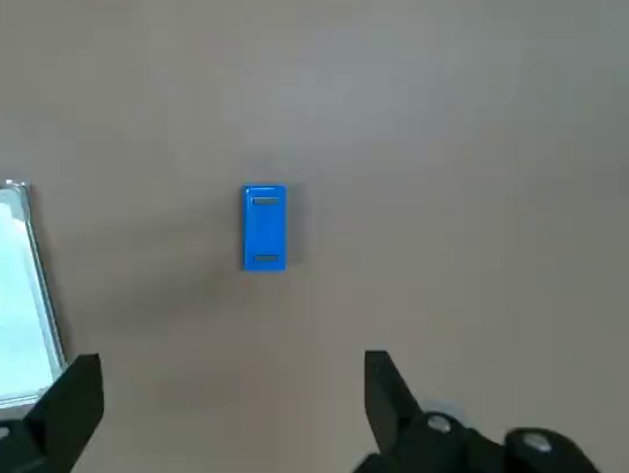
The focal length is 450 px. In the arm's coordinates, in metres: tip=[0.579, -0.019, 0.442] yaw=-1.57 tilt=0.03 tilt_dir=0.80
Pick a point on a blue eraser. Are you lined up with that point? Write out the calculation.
Blue eraser: at (264, 201)
Where the gripper would land: (264, 212)
Gap right in the picture ≈ 0.001 m
Gap up in the picture ≈ 0.014 m
Picture right, in the arm's axes = (cos(yaw), sin(yaw)) = (cos(-1.57), sin(-1.57)) = (0.001, -1.000)
Picture up, in the arm's axes = (-sin(yaw), cos(yaw)) = (1.000, 0.001)
Move = gap right * picture right + gap up * picture up = 0.001 * (0.001, -1.000) + 0.014 * (1.000, 0.001) = (0.014, -0.001) m
New position = tip + move = (0.579, -0.019) + (0.014, -0.001) = (0.593, -0.020) m
Length of the move = sqrt(0.014^2 + (-0.001)^2) = 0.014 m
Lined up (within 0.02 m)? 0.014 < 0.02, so yes
